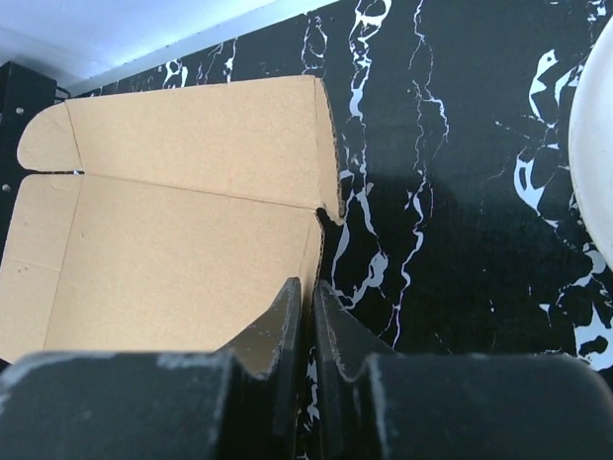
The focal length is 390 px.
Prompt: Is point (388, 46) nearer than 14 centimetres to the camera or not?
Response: no

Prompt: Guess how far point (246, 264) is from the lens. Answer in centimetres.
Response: 19.3 centimetres

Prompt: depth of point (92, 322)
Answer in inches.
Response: 9.6 inches

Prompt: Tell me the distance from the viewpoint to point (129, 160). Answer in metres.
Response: 0.236 metres

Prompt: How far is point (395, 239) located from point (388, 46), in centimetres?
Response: 12.2 centimetres

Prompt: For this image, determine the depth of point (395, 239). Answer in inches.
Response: 8.6 inches

